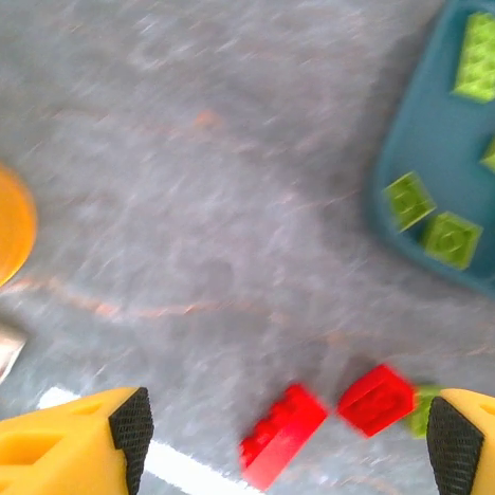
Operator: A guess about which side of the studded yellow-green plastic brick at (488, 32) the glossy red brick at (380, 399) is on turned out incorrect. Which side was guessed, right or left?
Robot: right
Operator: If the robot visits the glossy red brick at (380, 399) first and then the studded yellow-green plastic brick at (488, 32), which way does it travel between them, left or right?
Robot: right
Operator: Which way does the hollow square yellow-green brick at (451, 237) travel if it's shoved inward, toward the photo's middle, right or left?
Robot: left
